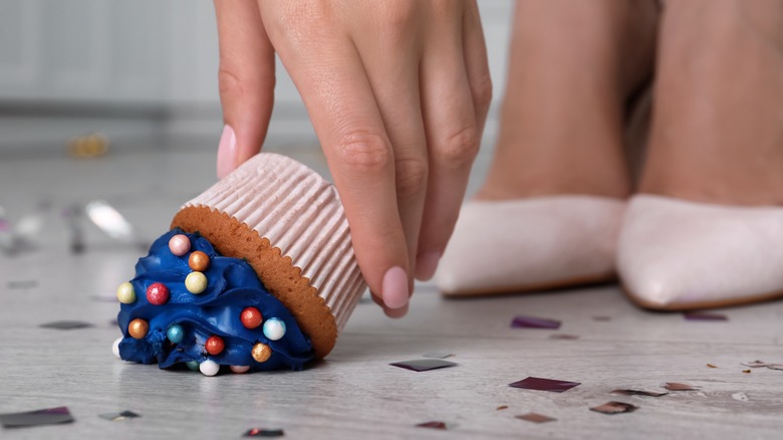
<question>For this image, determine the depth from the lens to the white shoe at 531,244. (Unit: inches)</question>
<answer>Approx. 23.6 inches</answer>
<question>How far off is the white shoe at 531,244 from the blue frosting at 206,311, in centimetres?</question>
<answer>Approx. 21.6 centimetres</answer>
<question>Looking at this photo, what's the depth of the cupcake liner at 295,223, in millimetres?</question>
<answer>Approx. 428 millimetres</answer>
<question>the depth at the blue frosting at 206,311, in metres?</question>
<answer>Approx. 0.414 metres</answer>
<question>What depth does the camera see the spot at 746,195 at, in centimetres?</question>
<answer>Approx. 60.6 centimetres</answer>
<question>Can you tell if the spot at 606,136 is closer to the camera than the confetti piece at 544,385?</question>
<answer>No</answer>
